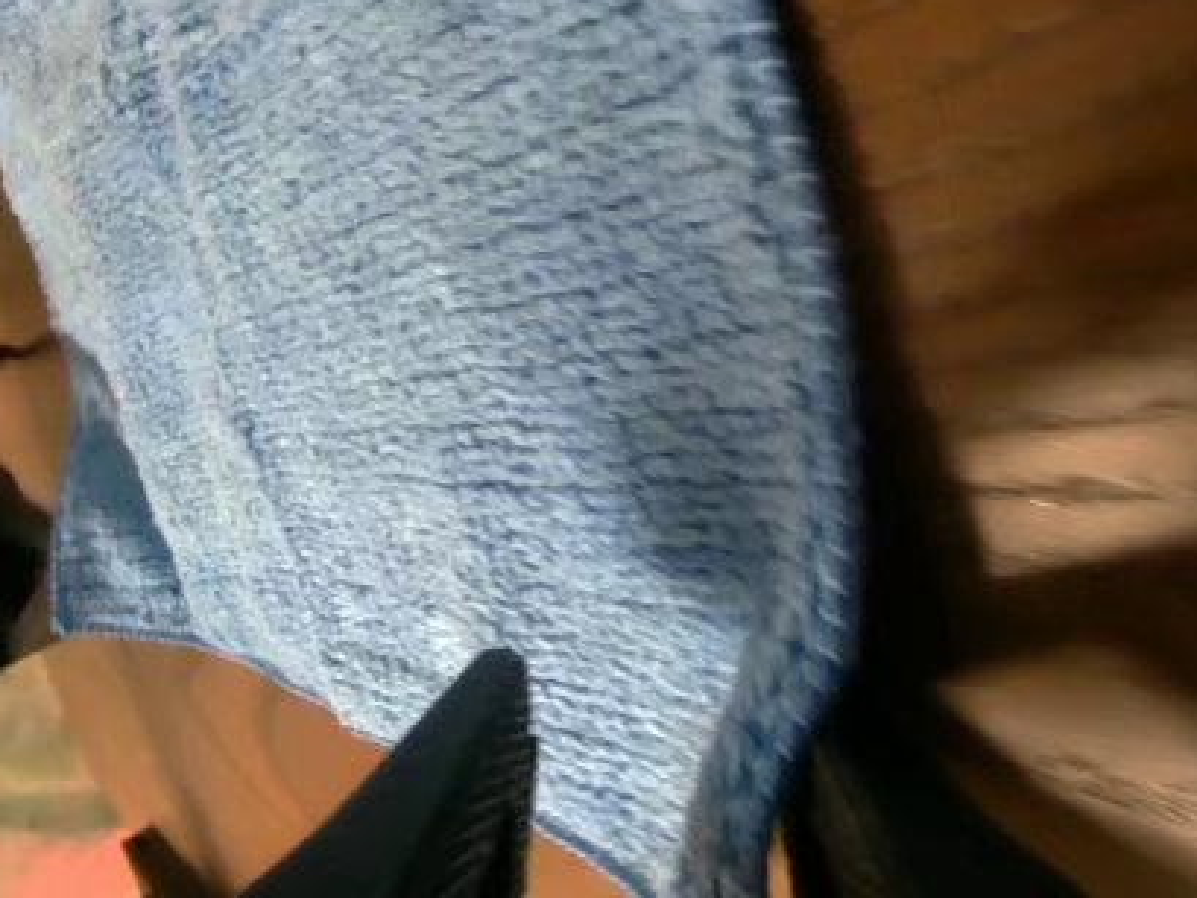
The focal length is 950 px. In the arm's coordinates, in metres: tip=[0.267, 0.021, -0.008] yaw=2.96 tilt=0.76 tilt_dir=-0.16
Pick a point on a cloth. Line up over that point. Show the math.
Cloth: at (367, 80)
Where the gripper would land: (706, 667)
Gap right in the image ~ -0.056 m
Gap up in the image ~ 0.055 m
Image right, in the arm's axes = (cos(yaw), sin(yaw)) = (cos(2.96), sin(2.96)) = (-0.984, 0.181)
Image up, in the arm's axes = (-sin(yaw), cos(yaw)) = (-0.181, -0.984)
Move = gap right * image right + gap up * image up = -0.056 * (-0.984, 0.181) + 0.055 * (-0.181, -0.984) = (0.045, -0.064) m
New position = tip + move = (0.267, 0.021) + (0.045, -0.064) = (0.312, -0.043) m
Distance to move = sqrt(0.045**2 + (-0.064)**2) = 0.078 m
Lined up before the move (within 0.02 m)? 0.078 >= 0.02, so no
